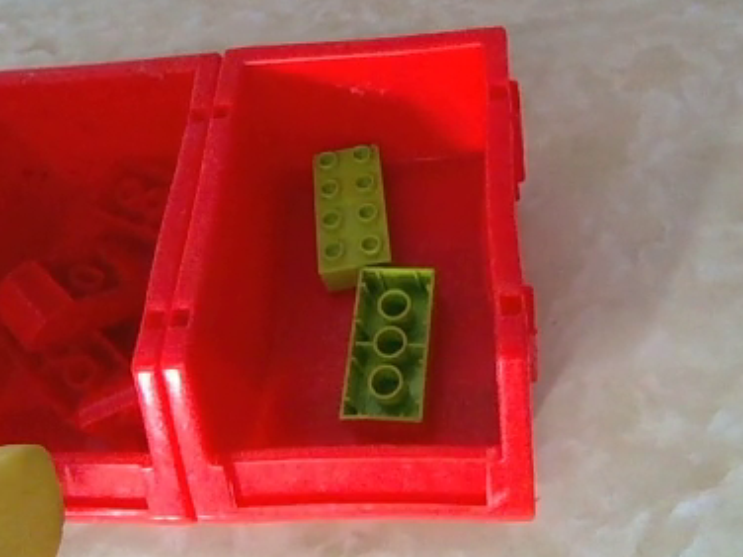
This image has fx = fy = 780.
### How far sideways must you move the gripper to be aligned with the lime green lego at pixel (384, 390)? Use a full sentence.
I need to move sideways to line up with the lime green lego at pixel (384, 390), and the move is 2.1 centimeters to the left.

### Would the gripper have to move left or right to meet the red tray at pixel (226, 429)? Use a full sentence.
The side of the gripper that the red tray at pixel (226, 429) is on is the left.

### What's the remaining forward stroke to the lime green lego at pixel (384, 390)? Use a full sentence.
Measured along the approach axis, the fingertips are short of the lime green lego at pixel (384, 390) by 17.2 centimeters.

### What's the approach distance from the fingertips to the red tray at pixel (226, 429)? Use a full sentence.
In the pointing direction, the distance still to close between the jaws and the red tray at pixel (226, 429) is 14.5 centimeters.

